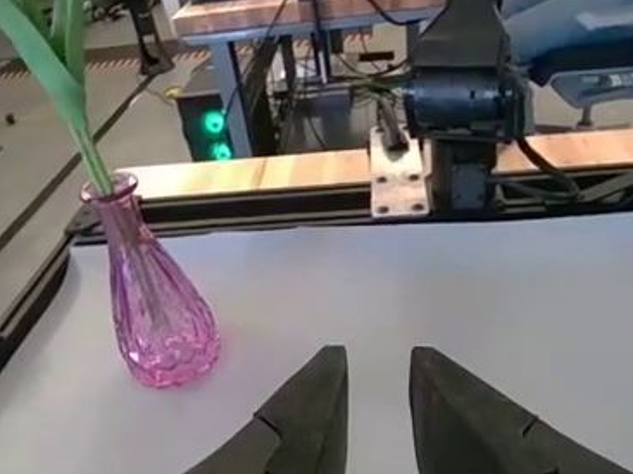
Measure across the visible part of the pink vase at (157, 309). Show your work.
Real size ≈ 14.4 cm
Opposite edges: (114, 176), (182, 382)
Size in the image = √((182 − 114)² + (382 − 176)²) = 217 px
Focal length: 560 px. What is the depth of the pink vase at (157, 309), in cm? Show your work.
Depth = focal length × real size / size in the image = 560 × 14.4 / 217 = 37.2 cm
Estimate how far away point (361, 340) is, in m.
0.398
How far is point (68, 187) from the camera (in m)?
2.705
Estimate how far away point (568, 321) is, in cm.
38.5
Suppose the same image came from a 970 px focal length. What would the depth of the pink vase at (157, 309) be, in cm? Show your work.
Depth = focal length × real size / size in the image = 970 × 14.4 / 217 = 64.4 cm
